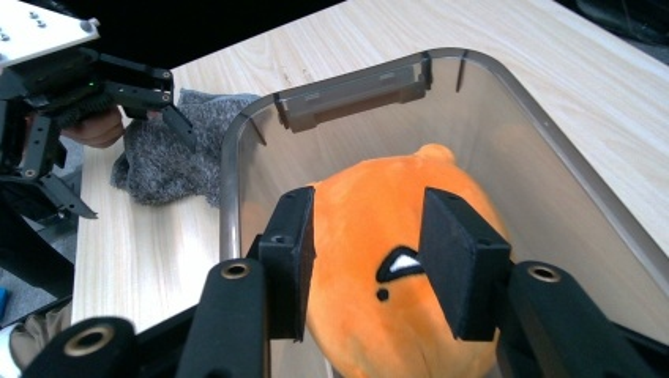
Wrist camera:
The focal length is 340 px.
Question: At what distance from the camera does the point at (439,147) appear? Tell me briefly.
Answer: 229 mm or so.

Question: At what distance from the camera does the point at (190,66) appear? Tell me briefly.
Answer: 477 mm or so.

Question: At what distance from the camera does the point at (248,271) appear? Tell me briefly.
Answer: 67 mm or so.

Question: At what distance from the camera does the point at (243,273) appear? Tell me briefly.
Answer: 67 mm or so.

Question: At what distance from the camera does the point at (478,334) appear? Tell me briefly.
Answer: 78 mm or so.

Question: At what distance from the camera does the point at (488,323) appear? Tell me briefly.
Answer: 77 mm or so.

